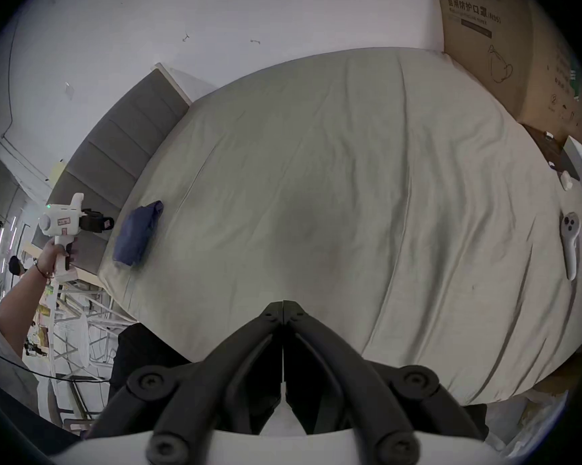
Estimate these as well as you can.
Roughly how far is the point at [381, 166] from the point at [431, 222] in the actual scene?
a: 6.0 cm
b: 18.1 cm
c: 12.5 cm
d: 8.6 cm
c
Tell me the distance between the point at [379, 159] and the point at [138, 95].
a: 115.5 cm
b: 31.5 cm
c: 60.3 cm
d: 221.0 cm
a
If you measured straight from the point at [422, 332] to the point at [274, 299] with a ruler, what would you get?
a: 35.4 cm
b: 11.7 cm
c: 61.5 cm
d: 20.4 cm
d
From this vantage point, how far off is the point at [422, 332]?
a: 51.9 cm
b: 30.4 cm
c: 17.8 cm
c
What's the depth of the point at [391, 267] in this frame?
a: 69.4 cm
b: 22.5 cm
c: 39.5 cm
d: 121.9 cm
b
Could you check if the point at [379, 159] is closer to the camera than 41 cm?
a: Yes
b: No
a
Along the viewing direction, how far away is the point at [274, 299]?
a: 26.0 cm
b: 46.1 cm
a
